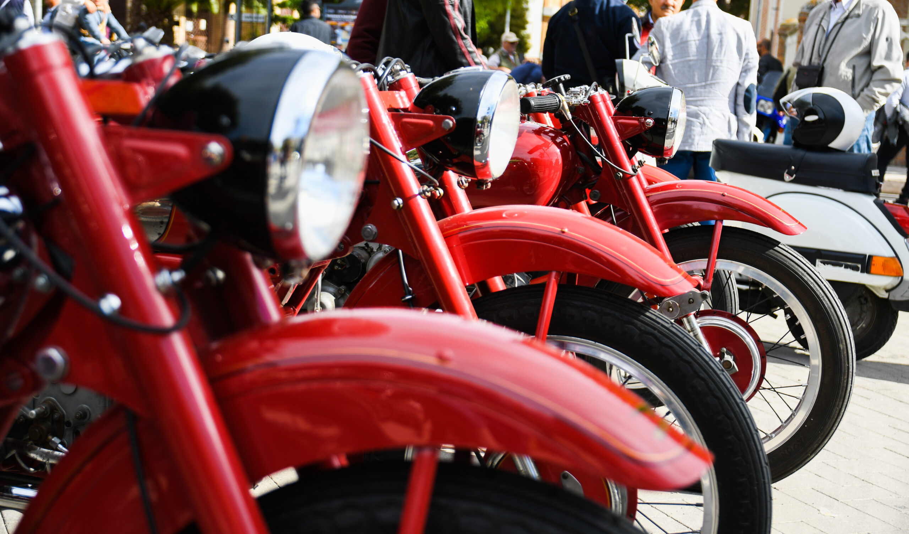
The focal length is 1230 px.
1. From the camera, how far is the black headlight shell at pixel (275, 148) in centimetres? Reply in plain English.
I'd estimate 97.6 centimeters.
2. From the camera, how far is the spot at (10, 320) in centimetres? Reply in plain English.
I'd estimate 101.5 centimeters.
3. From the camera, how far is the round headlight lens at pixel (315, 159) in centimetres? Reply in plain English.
I'd estimate 101.3 centimeters.
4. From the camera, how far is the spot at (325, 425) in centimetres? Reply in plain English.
I'd estimate 98.6 centimeters.
